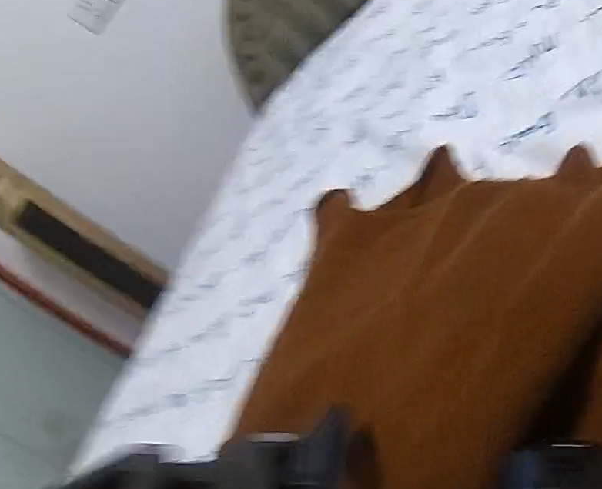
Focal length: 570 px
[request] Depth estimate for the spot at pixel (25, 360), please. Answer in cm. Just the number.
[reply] 132.1
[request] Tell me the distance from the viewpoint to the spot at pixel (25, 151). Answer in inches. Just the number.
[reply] 53.8
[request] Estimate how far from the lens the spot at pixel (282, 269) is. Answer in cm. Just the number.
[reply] 43.8
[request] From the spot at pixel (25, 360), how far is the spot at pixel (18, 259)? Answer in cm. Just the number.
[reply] 29.2
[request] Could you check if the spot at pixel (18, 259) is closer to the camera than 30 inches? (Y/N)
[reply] N
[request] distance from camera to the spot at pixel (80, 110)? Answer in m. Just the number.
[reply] 1.346
